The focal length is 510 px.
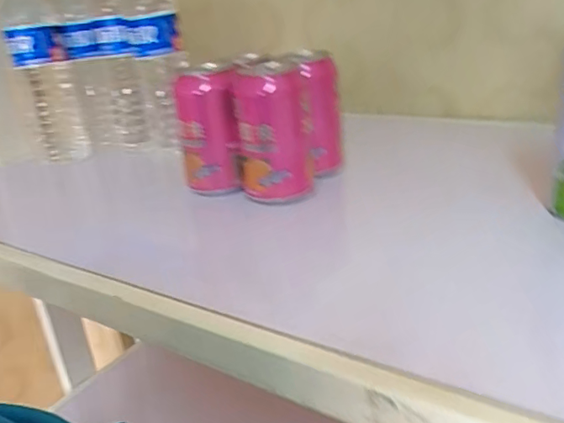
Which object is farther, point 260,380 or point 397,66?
point 397,66

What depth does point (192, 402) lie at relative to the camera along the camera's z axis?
0.803 m

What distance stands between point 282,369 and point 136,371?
0.611 metres

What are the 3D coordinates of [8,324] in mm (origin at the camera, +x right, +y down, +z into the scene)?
(-507, 209, 939)

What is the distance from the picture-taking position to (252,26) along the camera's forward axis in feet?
2.940

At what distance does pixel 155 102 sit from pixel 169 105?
28 mm

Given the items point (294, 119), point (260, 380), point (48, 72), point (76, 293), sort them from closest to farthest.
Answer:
point (260, 380) < point (76, 293) < point (294, 119) < point (48, 72)

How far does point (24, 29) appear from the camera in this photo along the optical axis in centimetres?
54.4

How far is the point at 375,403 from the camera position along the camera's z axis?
23.9 centimetres

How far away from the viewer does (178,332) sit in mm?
303

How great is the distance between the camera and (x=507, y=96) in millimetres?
671

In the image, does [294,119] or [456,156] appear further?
[456,156]

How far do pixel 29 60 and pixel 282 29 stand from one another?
1.719 feet

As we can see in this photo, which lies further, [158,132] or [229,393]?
[229,393]

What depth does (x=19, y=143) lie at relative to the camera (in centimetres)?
62.8

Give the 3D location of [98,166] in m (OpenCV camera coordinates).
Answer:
(-0.234, -0.057, 0.646)

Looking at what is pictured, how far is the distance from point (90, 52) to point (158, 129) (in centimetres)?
12.2

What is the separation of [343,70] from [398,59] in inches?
3.76

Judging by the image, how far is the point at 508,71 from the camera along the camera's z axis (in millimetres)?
653

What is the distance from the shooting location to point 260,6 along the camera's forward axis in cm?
84.3

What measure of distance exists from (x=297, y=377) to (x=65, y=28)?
1.622 ft

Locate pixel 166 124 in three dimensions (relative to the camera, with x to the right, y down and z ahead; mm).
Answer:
(-133, -100, 585)

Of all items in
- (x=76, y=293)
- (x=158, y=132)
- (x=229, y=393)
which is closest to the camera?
(x=76, y=293)
